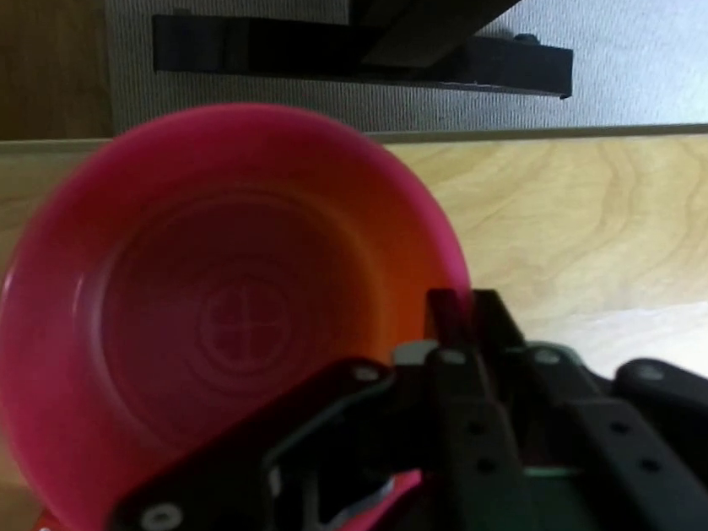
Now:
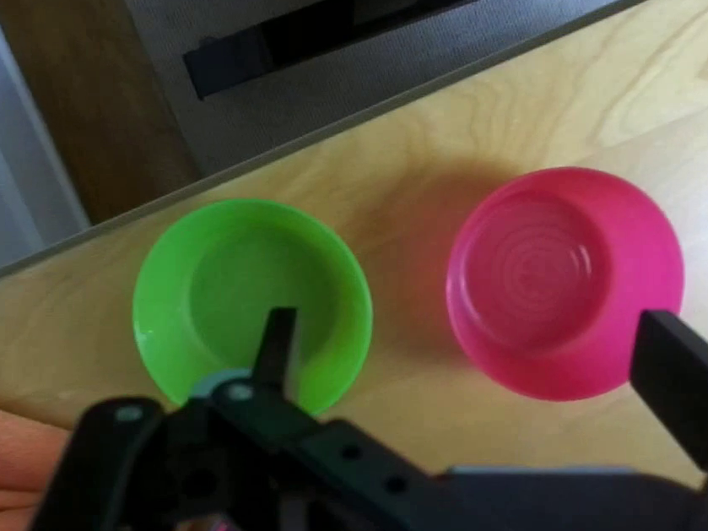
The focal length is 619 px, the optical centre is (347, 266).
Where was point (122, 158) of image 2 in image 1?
[24, 101]
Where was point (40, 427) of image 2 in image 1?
out of view
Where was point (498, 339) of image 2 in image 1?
hidden
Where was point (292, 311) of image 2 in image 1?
on the gripper
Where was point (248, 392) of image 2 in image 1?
on the gripper
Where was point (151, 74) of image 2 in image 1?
[99, 22]
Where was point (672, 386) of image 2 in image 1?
on the gripper
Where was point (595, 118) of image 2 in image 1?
out of view
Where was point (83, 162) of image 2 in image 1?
out of view
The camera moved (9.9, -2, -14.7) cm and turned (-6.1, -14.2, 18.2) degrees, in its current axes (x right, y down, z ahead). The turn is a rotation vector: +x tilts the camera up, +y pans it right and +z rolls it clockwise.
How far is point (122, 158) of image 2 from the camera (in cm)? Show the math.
Same point in image 1: (24, 101)
Lens distortion: small
Without the rotation = (24, 101) rotated by (6.1, 14.2, -18.2) degrees = (151, 129)
Shift in x = 151 − 122 = 29 px
Pixels from centre = 151 − 347 = -196 px
Depth = (focal length × move right − pixels from centre × move ahead) / shift = (619 × 9.9 − (-196) × (-14.7)) / 29 = (6128.1 − 2881.2) / 29 = 3246.9 / 29 = 112.0 cm
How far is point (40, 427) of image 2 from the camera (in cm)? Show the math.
Same point in image 1: out of view, so can't triangulate
Estimated depth ≈ 35.8 cm
